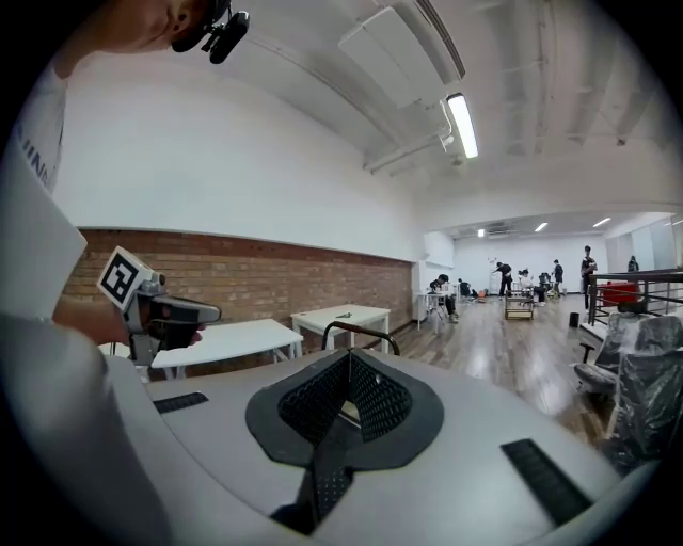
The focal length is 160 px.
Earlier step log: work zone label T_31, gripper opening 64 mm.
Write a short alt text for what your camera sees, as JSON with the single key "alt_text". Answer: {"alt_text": "Fisheye view of a large room with white walls, a brick lower wall, white tables and people working in the background"}
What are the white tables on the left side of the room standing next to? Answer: The white tables are next to the brick part of the wall.
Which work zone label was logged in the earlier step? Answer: The work zone label logged was T_31.
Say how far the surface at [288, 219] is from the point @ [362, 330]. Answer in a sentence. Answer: The distance separating the surface at [288, 219] and the point @ [362, 330] is roughly 1.1 metres.
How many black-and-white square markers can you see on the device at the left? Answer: There is one black-and-white square marker visible on it.
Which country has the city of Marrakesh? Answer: Morocco
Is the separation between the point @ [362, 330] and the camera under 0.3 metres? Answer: No
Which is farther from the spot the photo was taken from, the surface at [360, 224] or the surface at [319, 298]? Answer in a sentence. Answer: Between the surface at [360, 224] and the surface at [319, 298], the greater distance from the camera belongs to the surface at [360, 224].
